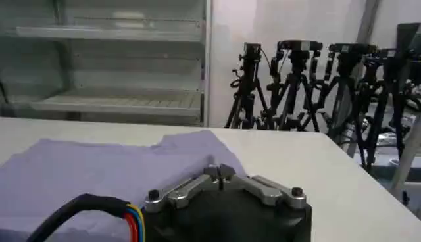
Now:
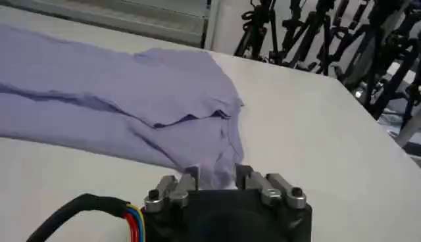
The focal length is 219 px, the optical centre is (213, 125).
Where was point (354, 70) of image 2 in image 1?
[339, 114]
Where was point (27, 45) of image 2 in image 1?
[65, 153]
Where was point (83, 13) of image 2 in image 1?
[95, 106]
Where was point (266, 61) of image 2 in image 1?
[260, 121]
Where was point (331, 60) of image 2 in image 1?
[316, 108]
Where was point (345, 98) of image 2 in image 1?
[333, 151]
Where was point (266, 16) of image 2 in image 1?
[251, 84]
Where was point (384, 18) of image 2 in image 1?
[350, 69]
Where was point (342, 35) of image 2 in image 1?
[320, 86]
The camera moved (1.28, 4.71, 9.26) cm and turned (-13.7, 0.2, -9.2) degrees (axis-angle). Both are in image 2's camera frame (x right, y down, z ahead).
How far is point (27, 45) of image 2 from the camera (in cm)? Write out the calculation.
Same point in image 1: (65, 153)
Lens distortion: small
Without the rotation = (65, 153) rotated by (13.7, -0.2, 9.2) degrees = (64, 76)
Shift in x = 64 − 27 = 37 px
Pixels from centre = 64 − 213 = -149 px
Depth = (focal length × move right − pixels from centre × move ahead) / shift = (219 × 1.28 − (-149) × 9.26) / 37 = (280.32 − (-1379.74)) / 37 = 1660.06 / 37 = 44.9 cm
